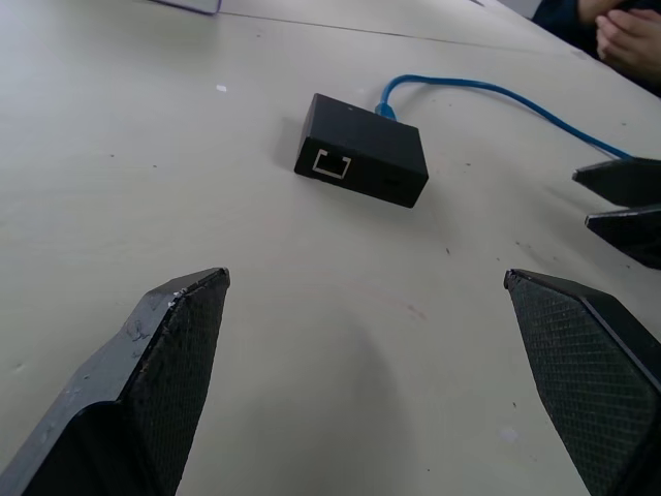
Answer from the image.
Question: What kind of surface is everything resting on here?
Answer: A pale, whitish flat surface with scattered specks and smudges.

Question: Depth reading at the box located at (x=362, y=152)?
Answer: About 17.5 centimetres.

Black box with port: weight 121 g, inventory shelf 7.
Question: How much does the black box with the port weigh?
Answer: 121 g

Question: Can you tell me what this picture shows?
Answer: A small black box with a square port and a blue cable plugged into it sits on a pale, speckled surface, with dark gripper fingers in the foreground and part of a person's hand at the top right.

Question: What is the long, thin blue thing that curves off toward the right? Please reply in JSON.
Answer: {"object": "blue cable"}

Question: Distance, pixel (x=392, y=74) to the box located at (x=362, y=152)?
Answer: About 15.3 centimetres.

